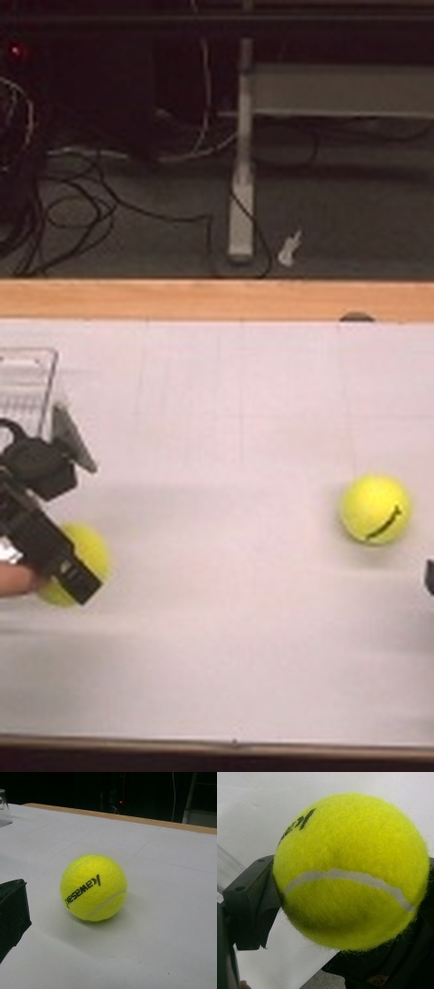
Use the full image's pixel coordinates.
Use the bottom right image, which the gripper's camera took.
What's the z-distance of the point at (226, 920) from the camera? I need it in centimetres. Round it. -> approximately 7cm
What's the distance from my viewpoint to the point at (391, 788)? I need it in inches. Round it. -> approximately 8in
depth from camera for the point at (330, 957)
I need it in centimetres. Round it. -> approximately 23cm
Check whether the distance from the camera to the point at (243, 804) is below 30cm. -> yes
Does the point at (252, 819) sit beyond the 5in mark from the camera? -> yes
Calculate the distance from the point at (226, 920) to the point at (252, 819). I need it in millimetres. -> approximately 124mm
